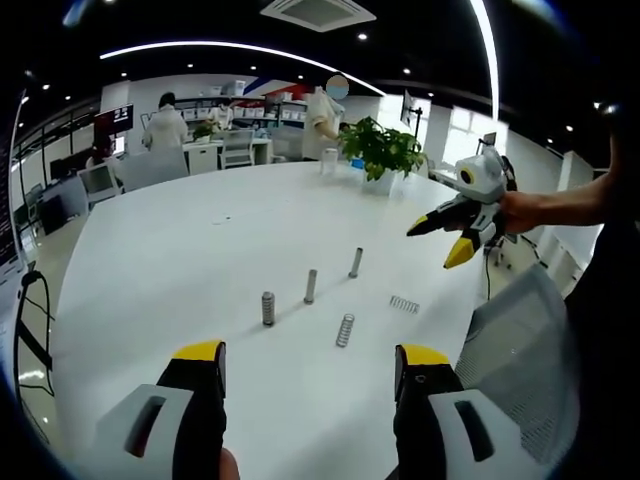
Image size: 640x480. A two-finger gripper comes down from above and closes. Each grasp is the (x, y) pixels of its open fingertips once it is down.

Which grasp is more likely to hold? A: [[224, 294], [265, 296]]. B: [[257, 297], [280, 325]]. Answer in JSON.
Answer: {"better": "B", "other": "misses"}

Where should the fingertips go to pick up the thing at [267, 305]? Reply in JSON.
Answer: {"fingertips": [[246, 310], [291, 311]]}

